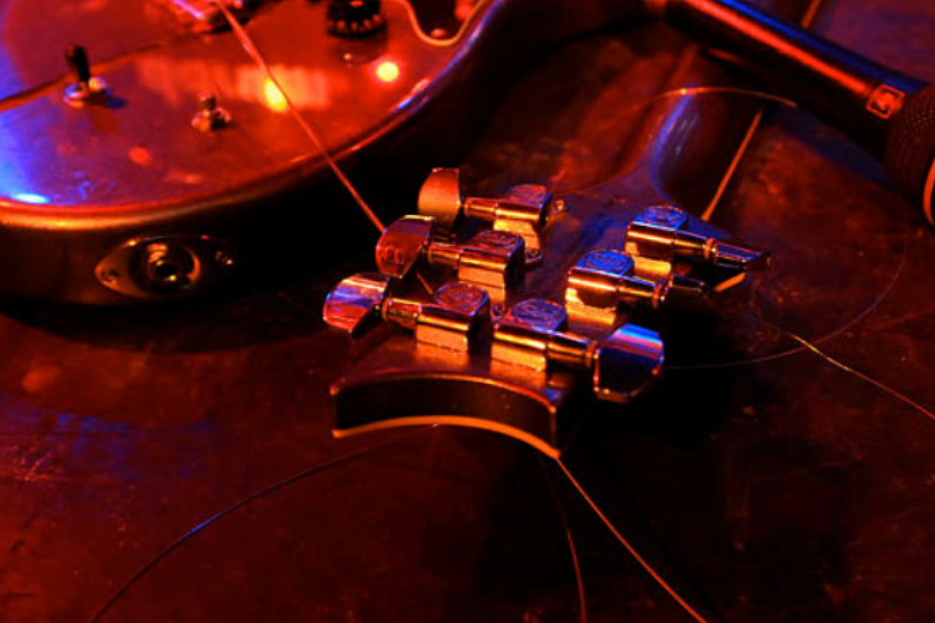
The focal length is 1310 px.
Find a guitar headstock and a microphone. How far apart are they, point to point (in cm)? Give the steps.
Guitar headstock: pixel (520, 308), depth ~ 36.5 cm
Microphone: pixel (889, 115), depth ~ 46.0 cm
Difference across the image ~ 14.1 cm
Depth difference = 46.0 - 36.5 = 9.5 cm
Distance = sqrt(difference across the image**2 + depth difference**2) = sqrt(14.1**2 + 9.5**2) = 17.0 cm
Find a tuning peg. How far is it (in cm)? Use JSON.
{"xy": [578, 352], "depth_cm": 34.8}
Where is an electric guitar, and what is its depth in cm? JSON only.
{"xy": [177, 103], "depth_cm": 47.6}
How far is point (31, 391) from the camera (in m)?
0.437
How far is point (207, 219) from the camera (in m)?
0.426
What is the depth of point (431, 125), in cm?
48.3
